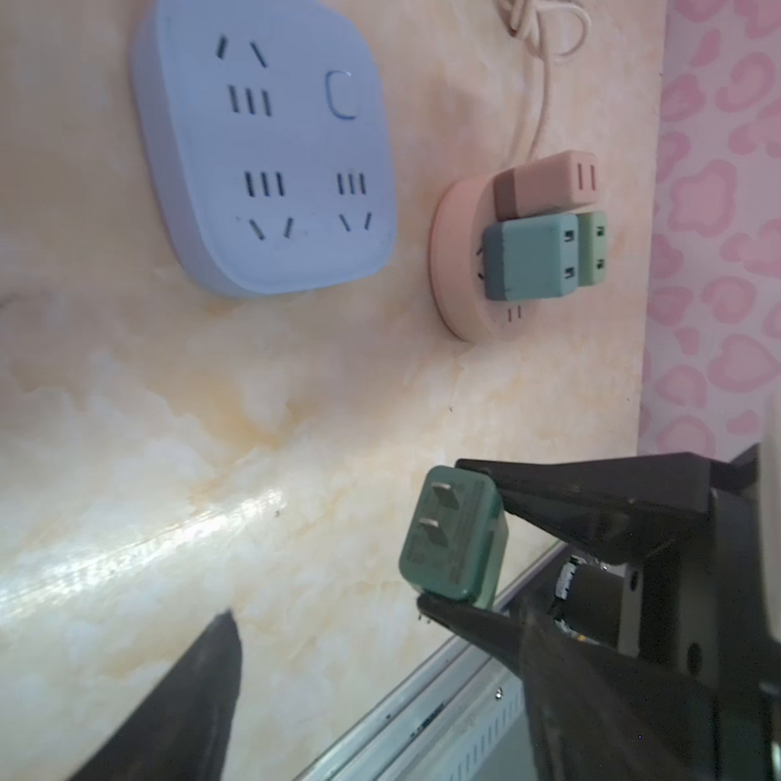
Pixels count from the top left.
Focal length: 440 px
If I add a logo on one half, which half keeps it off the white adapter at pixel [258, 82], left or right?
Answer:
Right.
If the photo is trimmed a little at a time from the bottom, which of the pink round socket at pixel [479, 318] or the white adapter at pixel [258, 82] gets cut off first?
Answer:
The pink round socket.
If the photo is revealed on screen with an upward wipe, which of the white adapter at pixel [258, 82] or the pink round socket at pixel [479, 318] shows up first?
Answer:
The pink round socket.
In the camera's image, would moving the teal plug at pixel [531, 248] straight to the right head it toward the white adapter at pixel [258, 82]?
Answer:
No.
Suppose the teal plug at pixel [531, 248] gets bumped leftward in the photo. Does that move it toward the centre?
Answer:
Yes.
